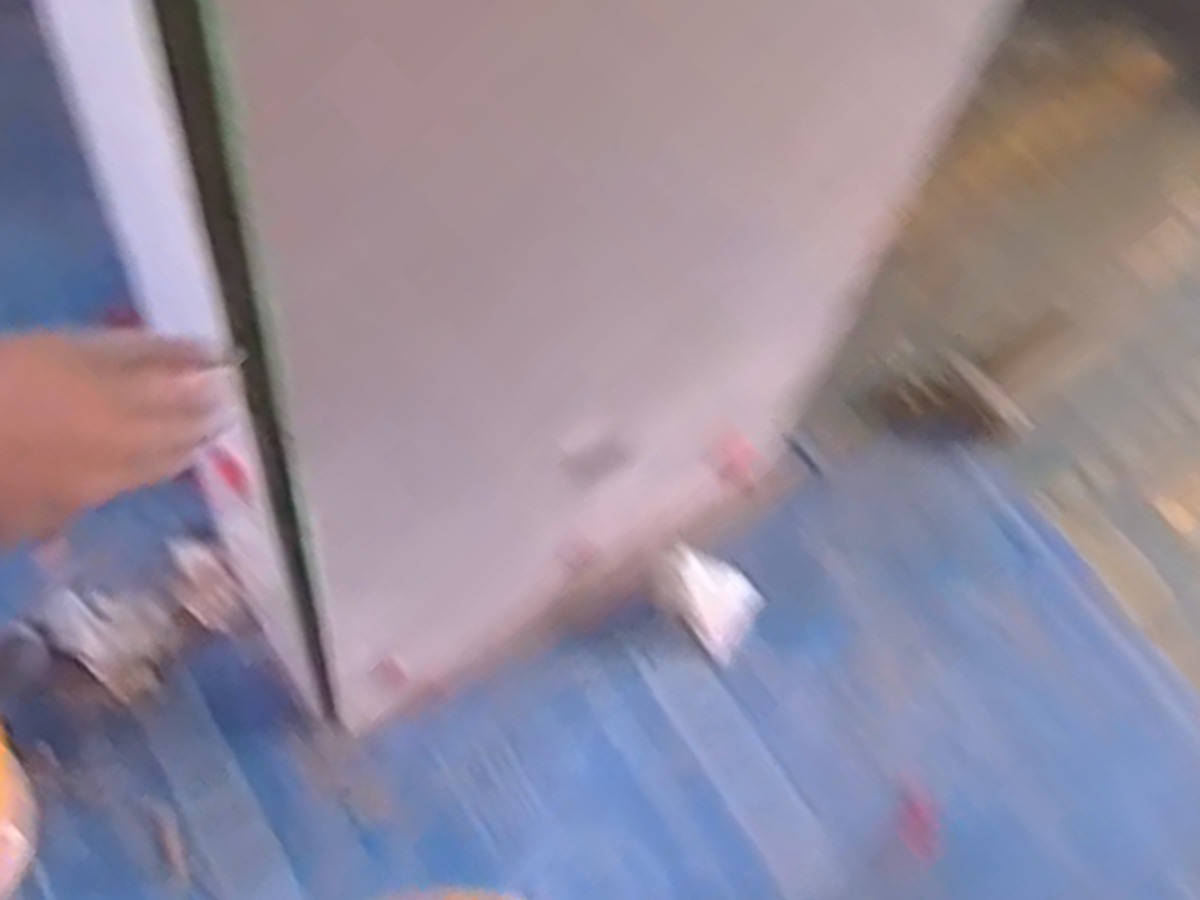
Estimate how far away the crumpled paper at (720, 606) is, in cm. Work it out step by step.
Edge pixels: (720, 559), (720, 663)
Actual size: about 11.4 cm
Size in the image = 663 - 559 = 104 px
Focal length: about 1360 px
Depth = focal length * actual size / size in the image = 1360 * 11.4 / 104 = 149.1 cm
